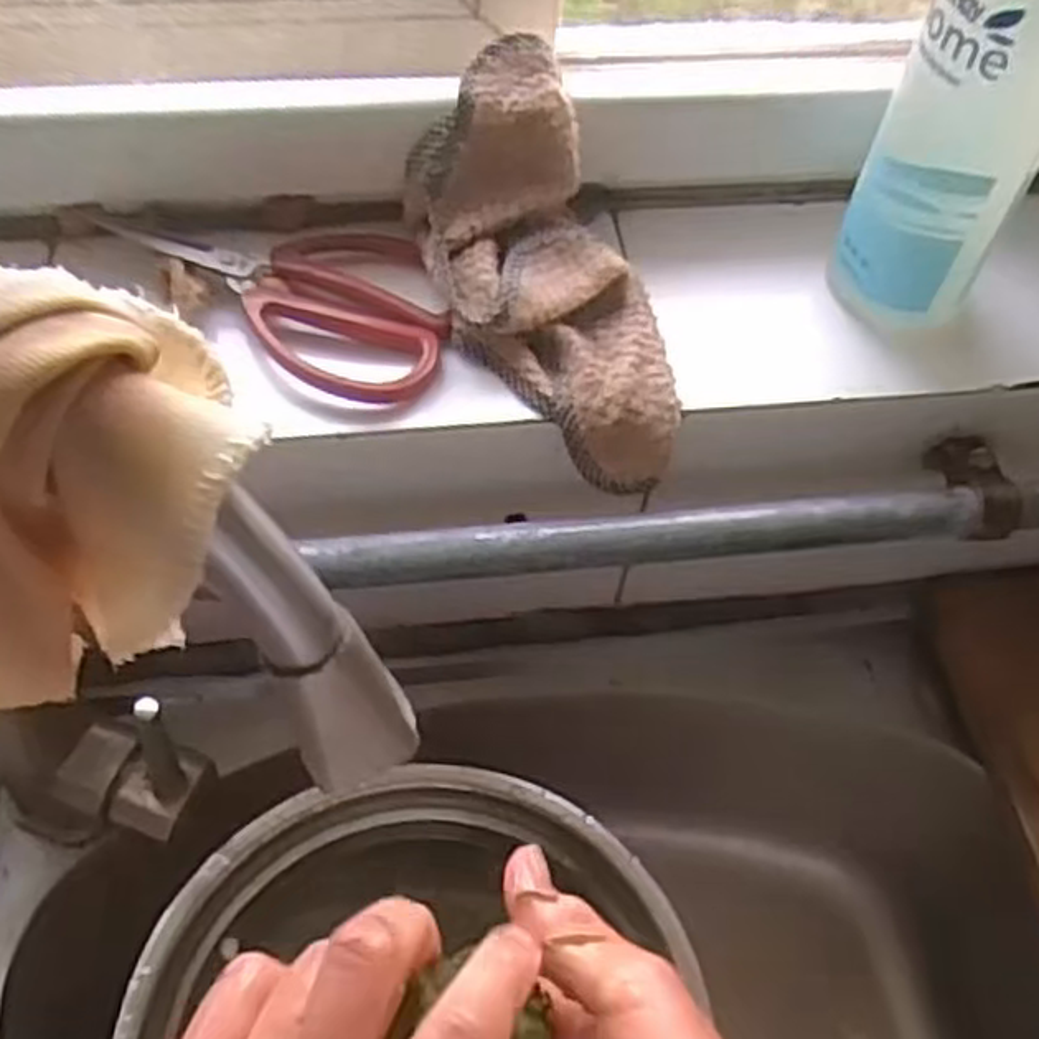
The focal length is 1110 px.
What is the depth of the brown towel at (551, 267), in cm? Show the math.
Edge pixels: (469, 63), (638, 495)
Actual size ≈ 19.2 cm
Size in pixels = √((638 − 469)² + (495 − 63)²) = 464 px
Depth = focal length × actual size ÷ size in pixels = 1110 × 19.2 ÷ 464 = 45.9 cm
